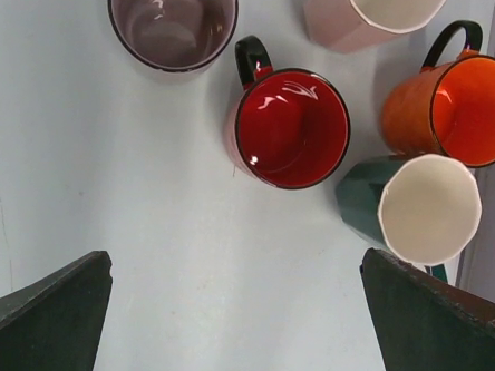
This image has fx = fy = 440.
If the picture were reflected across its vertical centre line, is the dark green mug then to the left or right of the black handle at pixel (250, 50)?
Left.
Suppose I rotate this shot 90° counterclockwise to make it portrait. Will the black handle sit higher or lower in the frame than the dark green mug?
Lower.
